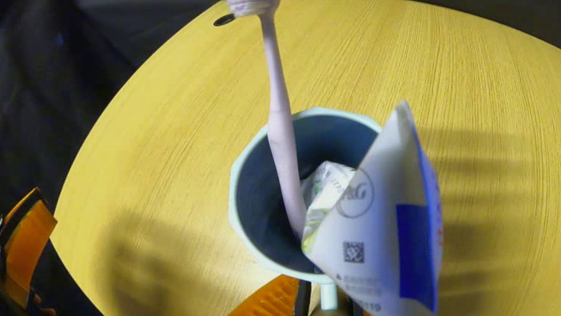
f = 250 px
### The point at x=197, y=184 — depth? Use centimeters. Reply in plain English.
Its depth is about 24.0 centimeters.

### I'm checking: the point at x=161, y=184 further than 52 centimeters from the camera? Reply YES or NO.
NO

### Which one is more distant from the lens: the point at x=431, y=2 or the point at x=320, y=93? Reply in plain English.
The point at x=431, y=2 is the farther one.

